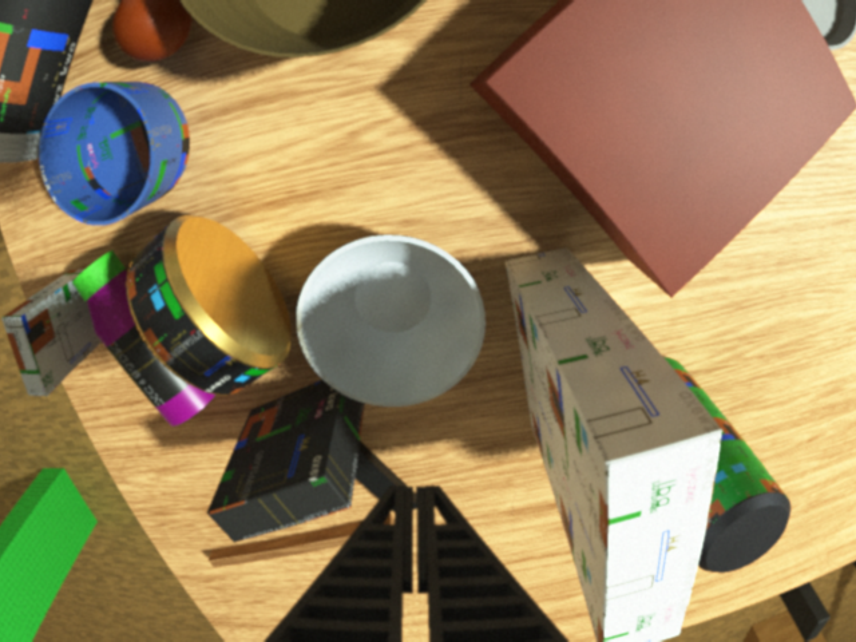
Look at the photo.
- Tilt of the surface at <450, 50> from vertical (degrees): 90
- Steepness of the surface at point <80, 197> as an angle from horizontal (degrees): 89
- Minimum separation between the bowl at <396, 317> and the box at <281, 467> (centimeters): 0.9
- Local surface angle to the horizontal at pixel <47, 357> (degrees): 90
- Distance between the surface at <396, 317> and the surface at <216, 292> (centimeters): 10.4
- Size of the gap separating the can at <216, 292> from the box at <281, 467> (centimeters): 3.5
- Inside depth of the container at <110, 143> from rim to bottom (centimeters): 4.1
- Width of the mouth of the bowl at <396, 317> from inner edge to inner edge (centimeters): 8.6
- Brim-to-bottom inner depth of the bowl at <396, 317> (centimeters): 3.6
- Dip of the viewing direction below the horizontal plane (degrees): 65
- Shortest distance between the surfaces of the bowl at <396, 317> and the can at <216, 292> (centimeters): 0.5
